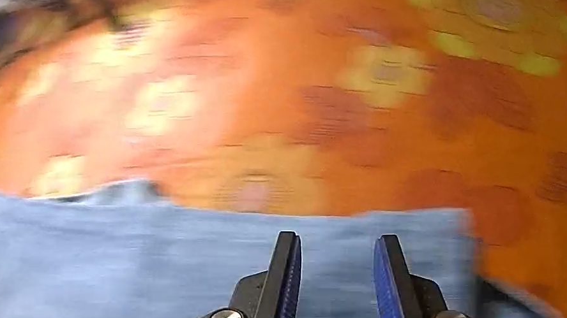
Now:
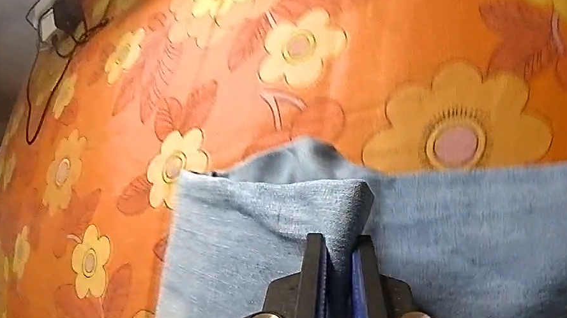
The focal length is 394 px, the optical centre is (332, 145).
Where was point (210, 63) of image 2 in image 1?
[98, 104]
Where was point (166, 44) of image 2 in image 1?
[70, 81]
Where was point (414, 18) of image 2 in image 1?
[249, 92]
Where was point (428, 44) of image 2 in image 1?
[253, 114]
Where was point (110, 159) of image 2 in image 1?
[9, 170]
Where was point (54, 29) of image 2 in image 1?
out of view
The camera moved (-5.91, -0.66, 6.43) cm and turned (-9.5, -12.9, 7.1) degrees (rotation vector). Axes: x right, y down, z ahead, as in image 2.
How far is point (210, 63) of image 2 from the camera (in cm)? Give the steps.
Match in image 1: (98, 104)
Lens distortion: too large to triangulate
Depth by eye ≈ 31.4 cm
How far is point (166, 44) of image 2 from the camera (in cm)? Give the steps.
Match in image 1: (70, 81)
Lens distortion: too large to triangulate
Depth by eye ≈ 35.6 cm
